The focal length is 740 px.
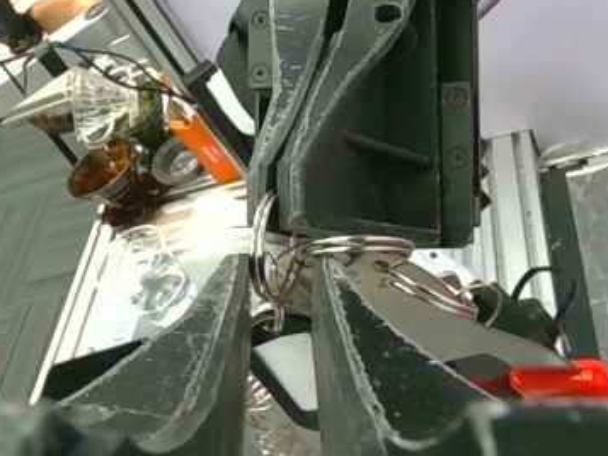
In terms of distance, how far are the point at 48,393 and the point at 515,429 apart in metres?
0.866

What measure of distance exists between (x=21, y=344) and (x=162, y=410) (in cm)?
228.6

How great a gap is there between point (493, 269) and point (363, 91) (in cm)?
52.9

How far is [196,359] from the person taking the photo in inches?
3.70

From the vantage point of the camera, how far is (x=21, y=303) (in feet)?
7.618

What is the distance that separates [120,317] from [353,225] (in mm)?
745

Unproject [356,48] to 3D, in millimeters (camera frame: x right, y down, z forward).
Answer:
(13, -46, 186)

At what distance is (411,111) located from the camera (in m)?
0.213

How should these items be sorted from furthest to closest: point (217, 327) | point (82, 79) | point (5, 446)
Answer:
point (82, 79) > point (217, 327) > point (5, 446)

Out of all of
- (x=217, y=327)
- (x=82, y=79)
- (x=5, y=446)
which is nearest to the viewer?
(x=5, y=446)

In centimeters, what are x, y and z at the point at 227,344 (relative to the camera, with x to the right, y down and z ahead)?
(-1.0, 1.6, 10.1)

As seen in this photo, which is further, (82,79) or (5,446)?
(82,79)

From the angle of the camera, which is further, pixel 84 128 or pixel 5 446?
pixel 84 128

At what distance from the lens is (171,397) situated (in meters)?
0.082

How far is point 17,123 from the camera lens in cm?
318.3

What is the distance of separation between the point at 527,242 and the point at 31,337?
1831 mm

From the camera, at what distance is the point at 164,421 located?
0.245 ft

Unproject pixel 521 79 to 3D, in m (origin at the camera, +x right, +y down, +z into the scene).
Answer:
(0.218, -0.149, 0.729)

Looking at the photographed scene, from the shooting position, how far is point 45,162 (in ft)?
9.320

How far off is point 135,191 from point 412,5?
0.795 metres

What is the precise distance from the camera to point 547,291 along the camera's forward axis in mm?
658

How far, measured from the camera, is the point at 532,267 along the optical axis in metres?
0.678

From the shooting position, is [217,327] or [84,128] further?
[84,128]
